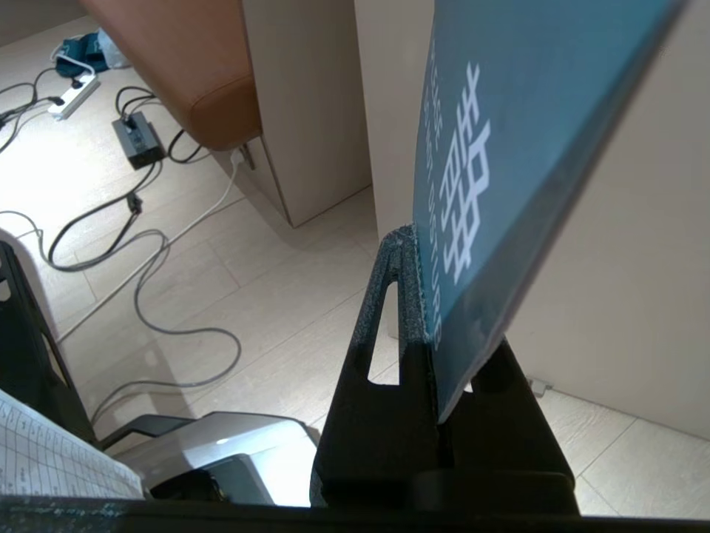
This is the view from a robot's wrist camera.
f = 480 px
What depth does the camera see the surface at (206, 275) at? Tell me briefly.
Along the camera's viewing axis, the surface at (206, 275) is 121.7 cm out.
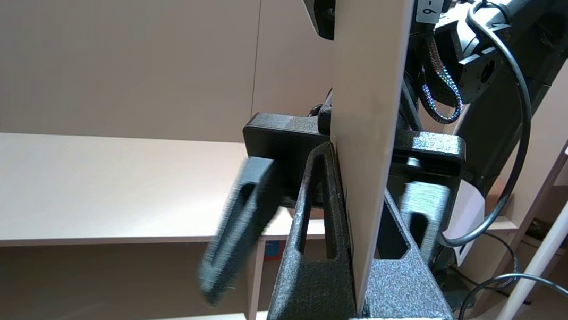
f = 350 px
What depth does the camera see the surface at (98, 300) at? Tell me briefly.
Along the camera's viewing axis, the surface at (98, 300) is 102.3 cm out.
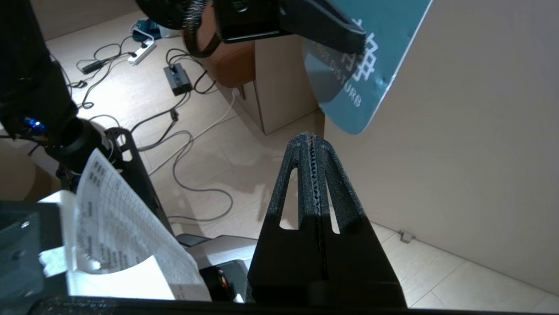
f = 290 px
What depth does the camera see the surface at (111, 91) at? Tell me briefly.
Along the camera's viewing axis, the surface at (111, 91) is 159.6 cm out.
